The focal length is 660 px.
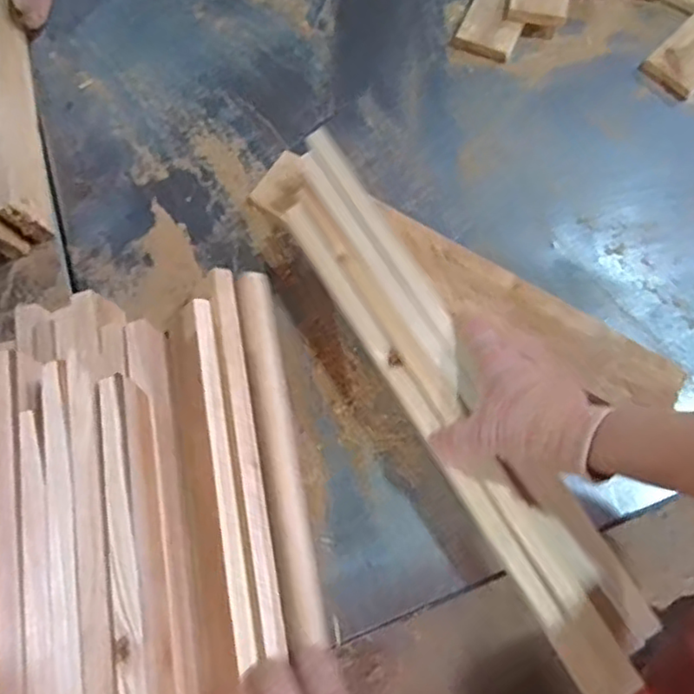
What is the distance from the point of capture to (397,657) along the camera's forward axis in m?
1.273

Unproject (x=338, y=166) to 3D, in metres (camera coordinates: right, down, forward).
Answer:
(-0.007, -0.178, 0.643)

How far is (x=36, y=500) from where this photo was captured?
51.9 centimetres

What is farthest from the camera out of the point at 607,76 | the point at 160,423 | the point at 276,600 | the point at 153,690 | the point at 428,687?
the point at 428,687

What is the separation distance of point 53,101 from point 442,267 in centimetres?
52.6

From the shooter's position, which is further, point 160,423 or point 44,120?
point 44,120

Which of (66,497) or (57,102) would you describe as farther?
(57,102)

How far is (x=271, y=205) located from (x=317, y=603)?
0.409 m

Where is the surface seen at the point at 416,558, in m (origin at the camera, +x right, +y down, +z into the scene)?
(0.065, 0.190, 0.616)

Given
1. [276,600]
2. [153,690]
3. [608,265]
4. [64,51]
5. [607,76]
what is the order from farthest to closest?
[64,51] → [607,76] → [608,265] → [276,600] → [153,690]

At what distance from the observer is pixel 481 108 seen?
76.4 cm

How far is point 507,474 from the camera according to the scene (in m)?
0.544

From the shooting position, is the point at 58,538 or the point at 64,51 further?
the point at 64,51

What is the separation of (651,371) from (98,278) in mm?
584

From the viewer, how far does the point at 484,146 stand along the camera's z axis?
74.8 cm

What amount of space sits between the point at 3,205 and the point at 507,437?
22.17 inches

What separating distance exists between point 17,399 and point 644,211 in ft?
2.110

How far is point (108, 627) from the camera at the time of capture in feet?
1.591

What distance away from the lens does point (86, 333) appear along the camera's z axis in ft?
2.065

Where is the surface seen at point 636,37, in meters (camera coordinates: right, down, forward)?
(0.369, -0.395, 0.787)

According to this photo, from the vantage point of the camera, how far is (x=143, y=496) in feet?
1.771

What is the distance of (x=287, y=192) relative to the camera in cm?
72.7

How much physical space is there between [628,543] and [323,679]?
38.44 inches
